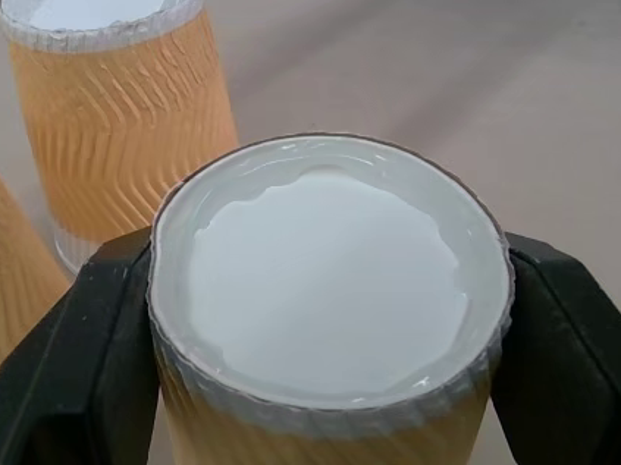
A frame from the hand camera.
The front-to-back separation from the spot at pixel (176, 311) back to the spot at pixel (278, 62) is 21 centimetres.
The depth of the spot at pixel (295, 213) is 9 centimetres.
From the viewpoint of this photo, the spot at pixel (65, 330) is 7 centimetres away.
